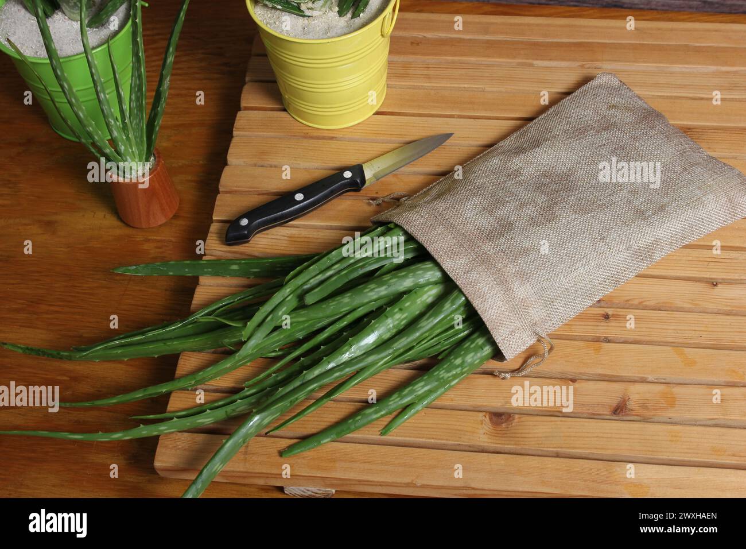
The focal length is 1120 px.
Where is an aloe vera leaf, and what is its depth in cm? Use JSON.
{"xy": [417, 328], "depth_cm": 76.4}
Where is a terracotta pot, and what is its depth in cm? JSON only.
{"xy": [147, 197], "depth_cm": 88.2}
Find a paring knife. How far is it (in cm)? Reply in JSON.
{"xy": [326, 190], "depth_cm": 85.8}
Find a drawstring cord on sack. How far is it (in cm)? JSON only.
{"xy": [530, 360], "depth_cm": 80.3}
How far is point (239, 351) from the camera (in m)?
0.750
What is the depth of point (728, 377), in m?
0.800
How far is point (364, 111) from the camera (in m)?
0.913
